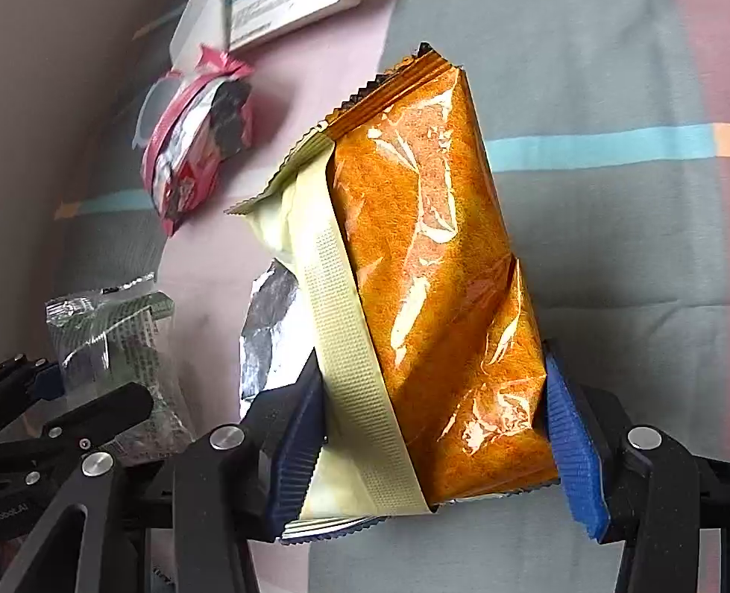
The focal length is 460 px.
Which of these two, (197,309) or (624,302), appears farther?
(197,309)

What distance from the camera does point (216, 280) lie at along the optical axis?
236mm

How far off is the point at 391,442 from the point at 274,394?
0.030 metres

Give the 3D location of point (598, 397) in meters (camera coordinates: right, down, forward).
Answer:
(0.049, 0.023, 0.089)

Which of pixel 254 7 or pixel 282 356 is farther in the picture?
pixel 254 7

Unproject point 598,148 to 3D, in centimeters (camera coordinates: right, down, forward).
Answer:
(9.0, -5.7, 15.5)

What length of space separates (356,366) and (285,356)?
0.105 ft

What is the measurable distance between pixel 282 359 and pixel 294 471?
0.163 feet

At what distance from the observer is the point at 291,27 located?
0.787 ft

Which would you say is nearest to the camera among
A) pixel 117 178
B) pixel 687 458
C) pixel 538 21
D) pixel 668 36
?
pixel 687 458

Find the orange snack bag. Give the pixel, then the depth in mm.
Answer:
[438,278], 104 mm

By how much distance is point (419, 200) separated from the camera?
107 millimetres

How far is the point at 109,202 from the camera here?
12.50 inches

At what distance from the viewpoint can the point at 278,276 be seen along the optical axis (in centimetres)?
14.1

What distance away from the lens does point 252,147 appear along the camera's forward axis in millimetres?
247

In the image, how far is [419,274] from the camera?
10.5 centimetres

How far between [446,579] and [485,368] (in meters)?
0.102

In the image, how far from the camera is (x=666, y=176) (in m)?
0.139
